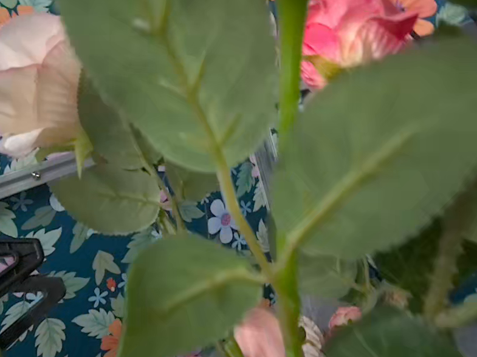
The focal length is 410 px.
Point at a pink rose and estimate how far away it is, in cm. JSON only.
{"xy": [20, 103], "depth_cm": 19.4}
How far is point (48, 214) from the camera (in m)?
0.65
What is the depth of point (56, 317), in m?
0.66
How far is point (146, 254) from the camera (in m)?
0.10
